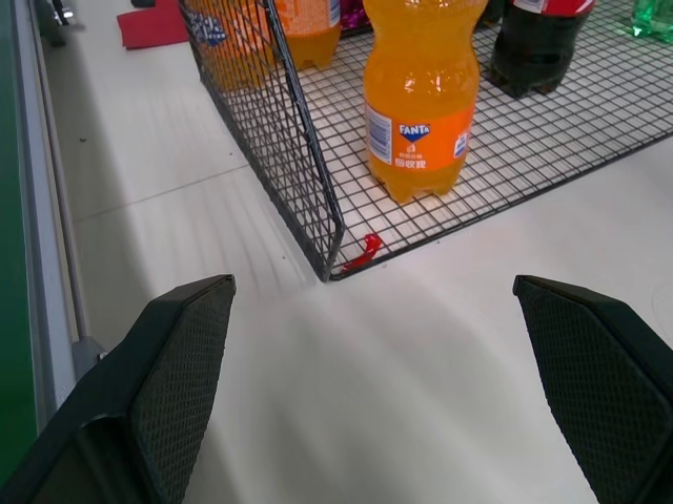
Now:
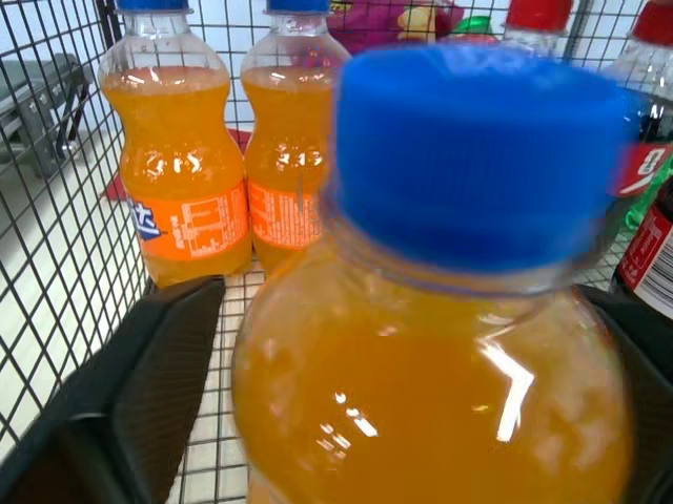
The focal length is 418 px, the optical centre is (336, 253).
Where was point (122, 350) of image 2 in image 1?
on the gripper
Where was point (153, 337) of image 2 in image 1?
on the gripper
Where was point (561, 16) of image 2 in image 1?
out of view
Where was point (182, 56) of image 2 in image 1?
out of view
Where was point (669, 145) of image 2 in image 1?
out of view
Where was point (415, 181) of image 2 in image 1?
out of view
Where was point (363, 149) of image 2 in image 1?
out of view
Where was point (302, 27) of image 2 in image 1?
out of view
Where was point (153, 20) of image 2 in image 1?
out of view
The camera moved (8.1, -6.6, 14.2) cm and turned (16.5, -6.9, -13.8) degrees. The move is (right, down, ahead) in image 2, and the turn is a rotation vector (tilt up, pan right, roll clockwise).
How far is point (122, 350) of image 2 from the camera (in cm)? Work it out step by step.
Match in image 1: it moves with the camera, so can't triangulate
Depth by eye ≈ 6.3 cm
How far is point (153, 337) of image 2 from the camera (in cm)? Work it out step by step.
Match in image 1: it moves with the camera, so can't triangulate
Depth by eye ≈ 6.6 cm
